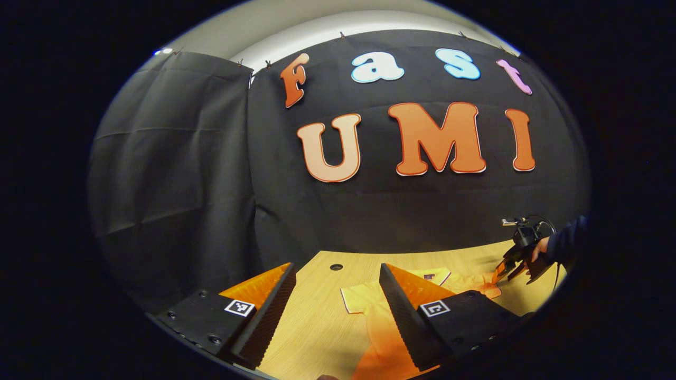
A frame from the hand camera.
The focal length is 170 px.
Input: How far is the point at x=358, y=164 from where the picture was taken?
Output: It's roughly 72.2 centimetres from the lens.
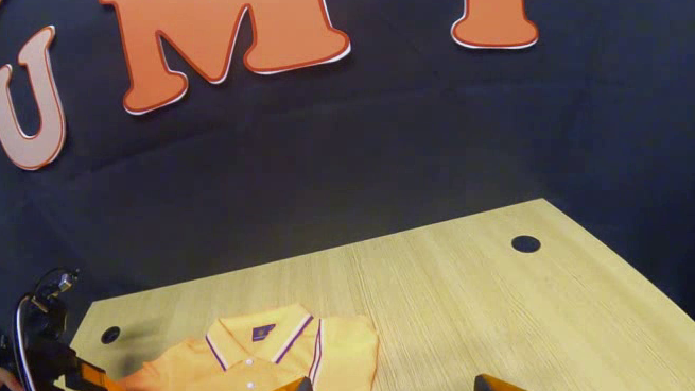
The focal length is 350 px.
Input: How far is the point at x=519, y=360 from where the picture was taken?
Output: It's roughly 31.1 centimetres from the lens.
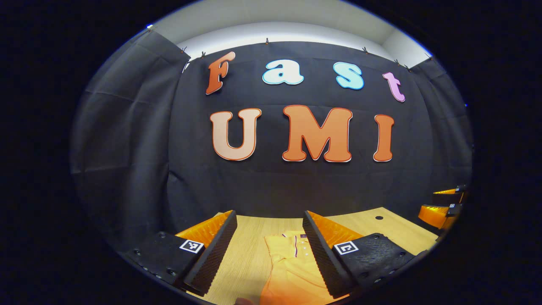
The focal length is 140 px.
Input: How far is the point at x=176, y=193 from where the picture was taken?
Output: It's roughly 75.2 centimetres from the lens.
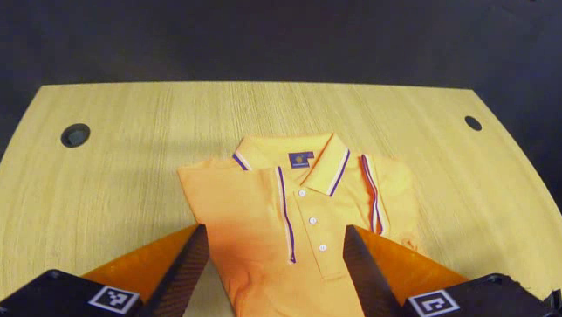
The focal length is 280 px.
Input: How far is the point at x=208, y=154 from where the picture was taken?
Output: It's roughly 41.3 centimetres from the lens.
